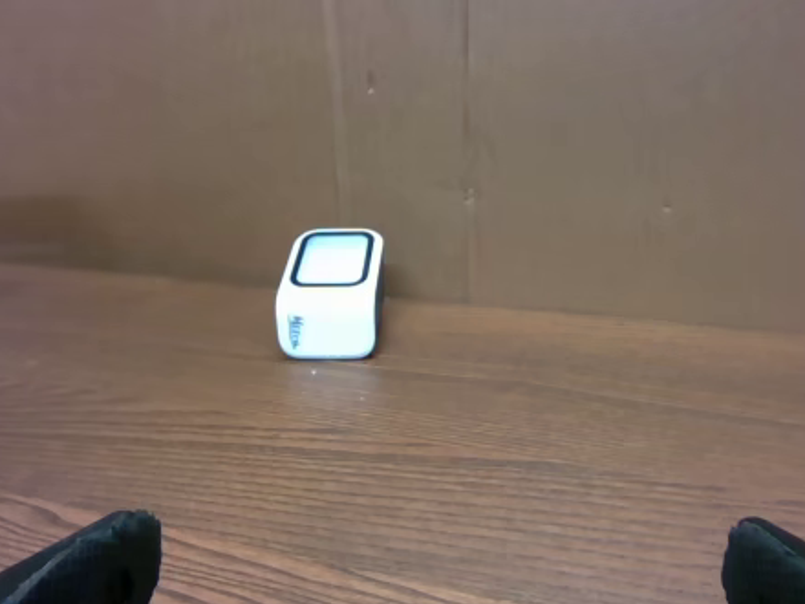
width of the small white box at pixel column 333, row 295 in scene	94 millimetres
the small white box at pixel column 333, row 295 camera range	527 millimetres
